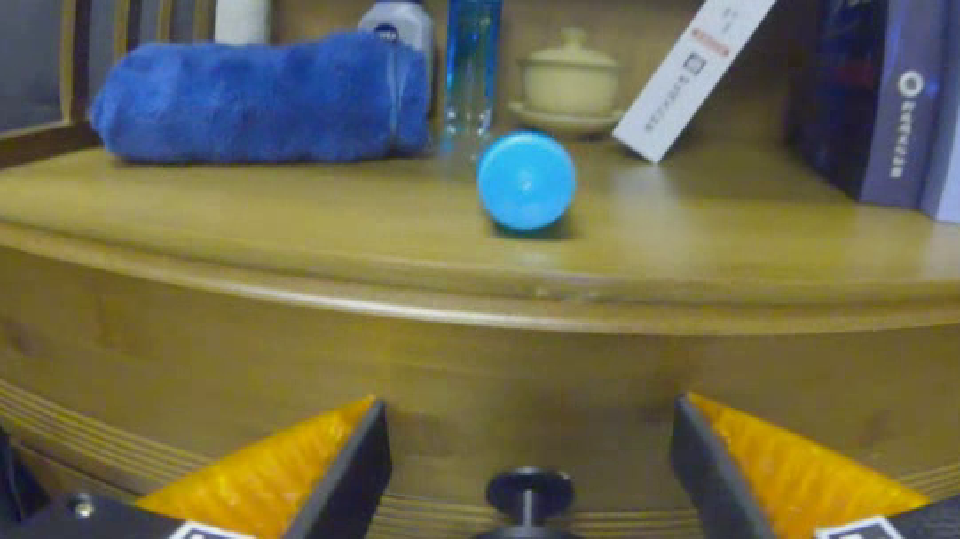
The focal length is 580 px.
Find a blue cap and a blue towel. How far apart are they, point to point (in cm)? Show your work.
Blue cap: at (527, 181), depth ≈ 18.3 cm
Blue towel: at (204, 101), depth ≈ 22.6 cm
Difference in the image plane ≈ 15.5 cm
Depth difference = 22.6 − 18.3 = 4.3 cm
Straight-line distance = √(difference in the image plane² + depth difference²) = √(15.5² + 4.3²) = 16.1 cm
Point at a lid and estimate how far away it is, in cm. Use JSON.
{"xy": [575, 57], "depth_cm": 37.9}
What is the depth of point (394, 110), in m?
0.273
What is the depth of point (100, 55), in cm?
26.3
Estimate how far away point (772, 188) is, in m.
0.290
